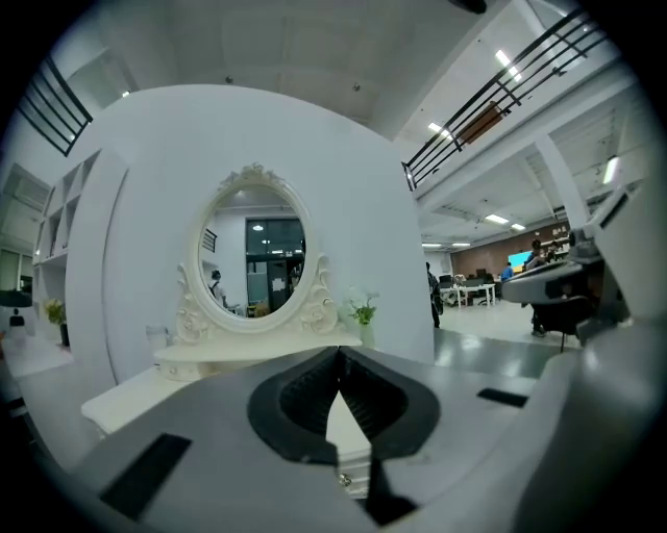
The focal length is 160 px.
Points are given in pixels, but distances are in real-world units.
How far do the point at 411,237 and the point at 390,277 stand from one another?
0.283 meters

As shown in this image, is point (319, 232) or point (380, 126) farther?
point (380, 126)

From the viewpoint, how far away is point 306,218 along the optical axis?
0.640 metres

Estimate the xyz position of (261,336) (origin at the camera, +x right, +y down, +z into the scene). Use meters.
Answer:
(-0.274, 0.260, 0.525)

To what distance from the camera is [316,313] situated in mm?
582

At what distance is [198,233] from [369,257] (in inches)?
30.16

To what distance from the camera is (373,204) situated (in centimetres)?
79.4

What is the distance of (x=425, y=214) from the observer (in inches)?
122.58

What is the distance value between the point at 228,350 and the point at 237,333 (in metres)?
0.071

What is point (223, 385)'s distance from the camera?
0.170ft

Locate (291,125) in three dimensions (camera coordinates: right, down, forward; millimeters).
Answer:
(-266, -873, 744)

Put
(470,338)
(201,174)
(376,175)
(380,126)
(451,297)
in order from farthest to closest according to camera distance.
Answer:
1. (451,297)
2. (380,126)
3. (470,338)
4. (376,175)
5. (201,174)

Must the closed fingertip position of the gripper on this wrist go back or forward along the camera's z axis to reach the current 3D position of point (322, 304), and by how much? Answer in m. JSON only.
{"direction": "forward", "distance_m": 0.492}

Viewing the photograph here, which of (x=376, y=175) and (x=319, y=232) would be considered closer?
(x=319, y=232)

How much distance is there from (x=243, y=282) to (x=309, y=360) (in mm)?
620

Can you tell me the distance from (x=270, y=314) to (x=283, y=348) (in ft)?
0.445

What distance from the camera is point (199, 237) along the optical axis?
52.7cm

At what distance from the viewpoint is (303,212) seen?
640 millimetres

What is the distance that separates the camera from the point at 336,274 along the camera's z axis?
2.211ft

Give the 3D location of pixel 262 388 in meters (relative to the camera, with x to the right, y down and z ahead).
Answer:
(-0.032, 0.053, 0.054)

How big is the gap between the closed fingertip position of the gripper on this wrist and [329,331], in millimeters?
519

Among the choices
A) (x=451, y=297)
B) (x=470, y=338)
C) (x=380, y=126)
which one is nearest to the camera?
(x=470, y=338)

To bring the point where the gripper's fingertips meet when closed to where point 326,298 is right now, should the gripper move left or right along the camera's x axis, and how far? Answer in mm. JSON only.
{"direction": "left", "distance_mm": 39}

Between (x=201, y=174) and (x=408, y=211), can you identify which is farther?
(x=408, y=211)

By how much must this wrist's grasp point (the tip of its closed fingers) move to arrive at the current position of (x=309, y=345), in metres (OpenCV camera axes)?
(-0.098, 0.219, 0.401)

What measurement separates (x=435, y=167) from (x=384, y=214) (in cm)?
300.8

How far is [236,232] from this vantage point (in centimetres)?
60.9
